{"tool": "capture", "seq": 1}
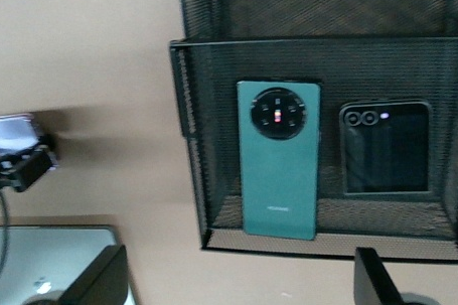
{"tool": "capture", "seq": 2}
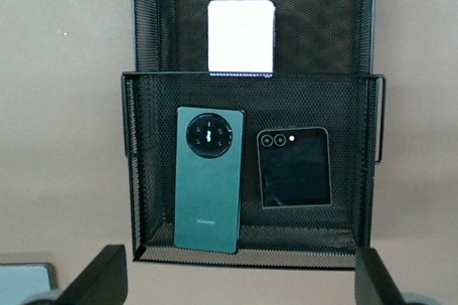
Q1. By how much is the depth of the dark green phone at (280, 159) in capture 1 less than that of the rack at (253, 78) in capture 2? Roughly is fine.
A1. 2 inches

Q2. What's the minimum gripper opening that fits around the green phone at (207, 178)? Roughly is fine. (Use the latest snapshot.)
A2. about 3 inches

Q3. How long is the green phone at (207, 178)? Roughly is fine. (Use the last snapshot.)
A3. about 6 inches

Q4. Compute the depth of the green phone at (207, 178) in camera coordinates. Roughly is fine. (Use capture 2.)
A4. about 16 inches

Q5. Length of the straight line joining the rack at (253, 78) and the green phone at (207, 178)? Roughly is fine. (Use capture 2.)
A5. about 4 inches

